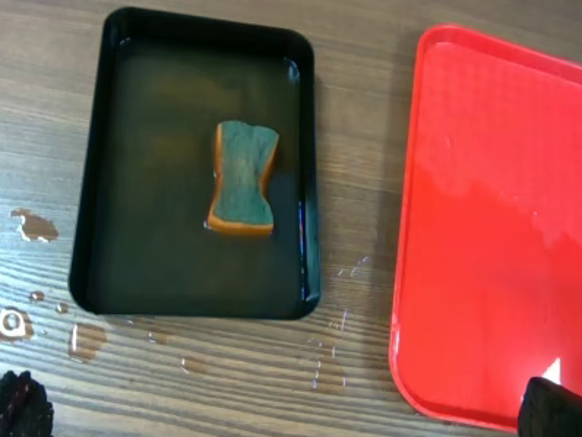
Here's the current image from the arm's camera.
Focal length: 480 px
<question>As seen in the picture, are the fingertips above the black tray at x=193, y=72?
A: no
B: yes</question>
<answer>A</answer>
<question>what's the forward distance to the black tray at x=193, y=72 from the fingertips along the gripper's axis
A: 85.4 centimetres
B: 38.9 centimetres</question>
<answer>B</answer>
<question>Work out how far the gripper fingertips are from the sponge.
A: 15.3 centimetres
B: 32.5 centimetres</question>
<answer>B</answer>
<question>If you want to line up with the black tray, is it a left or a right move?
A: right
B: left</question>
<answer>B</answer>
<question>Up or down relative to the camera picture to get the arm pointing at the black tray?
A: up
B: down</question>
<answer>A</answer>
